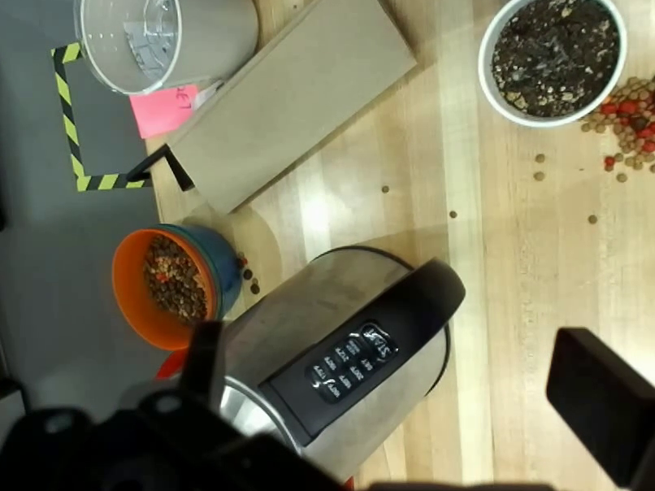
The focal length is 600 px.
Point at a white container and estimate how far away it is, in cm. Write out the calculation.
Pixel: (151, 45)
Edges: (80, 41), (256, 41)
Span in the image = 256 − 80 = 176 px
Actual span ≈ 13.7 cm
Depth = focal length × actual span / span in the image = 600 × 13.7 / 176 = 46.7 cm
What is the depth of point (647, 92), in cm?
37.5
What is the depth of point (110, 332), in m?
2.184
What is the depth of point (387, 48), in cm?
42.7
